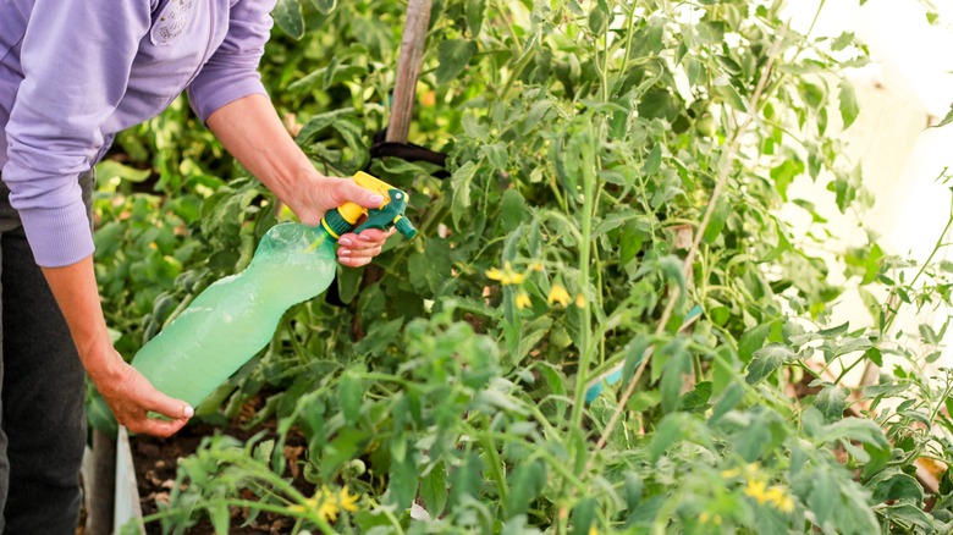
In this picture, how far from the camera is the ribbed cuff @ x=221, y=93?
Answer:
202 cm
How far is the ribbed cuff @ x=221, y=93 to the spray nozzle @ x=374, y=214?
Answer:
27 cm
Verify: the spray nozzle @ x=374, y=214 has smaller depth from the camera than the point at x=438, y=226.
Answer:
Yes
